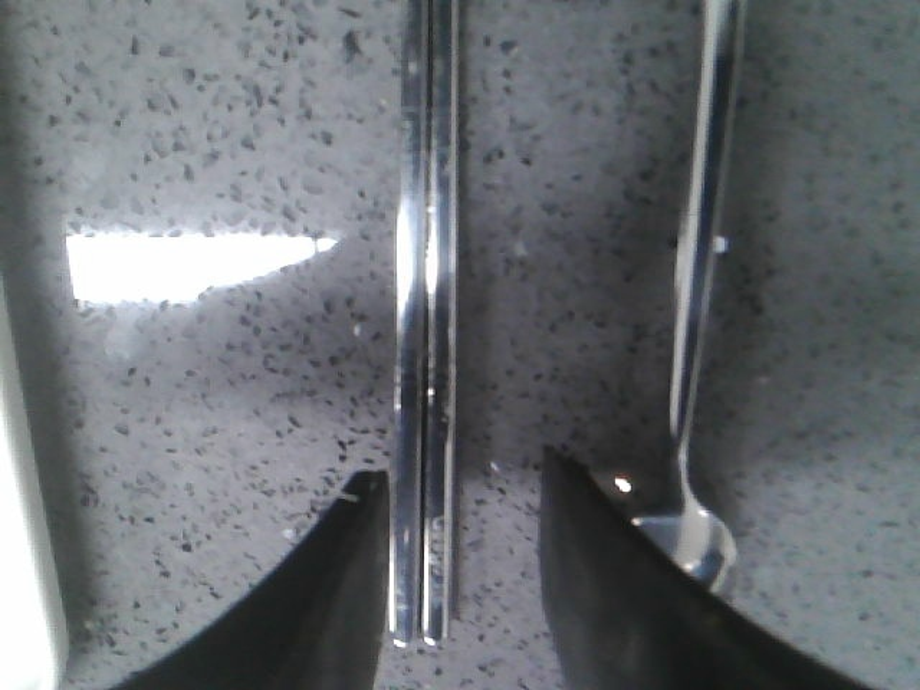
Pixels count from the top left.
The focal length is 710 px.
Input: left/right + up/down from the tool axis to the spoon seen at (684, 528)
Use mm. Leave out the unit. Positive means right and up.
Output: (+48, -26)
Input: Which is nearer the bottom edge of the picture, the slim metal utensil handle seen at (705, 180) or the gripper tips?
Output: the gripper tips
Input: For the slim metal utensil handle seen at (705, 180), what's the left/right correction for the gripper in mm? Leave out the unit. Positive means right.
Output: +44
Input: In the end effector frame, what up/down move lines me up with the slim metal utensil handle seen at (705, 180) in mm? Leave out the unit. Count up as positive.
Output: +50
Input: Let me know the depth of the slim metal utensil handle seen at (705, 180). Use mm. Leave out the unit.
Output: 135
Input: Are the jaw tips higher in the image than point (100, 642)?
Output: yes
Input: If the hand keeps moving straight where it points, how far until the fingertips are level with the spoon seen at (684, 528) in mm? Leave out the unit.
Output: 35
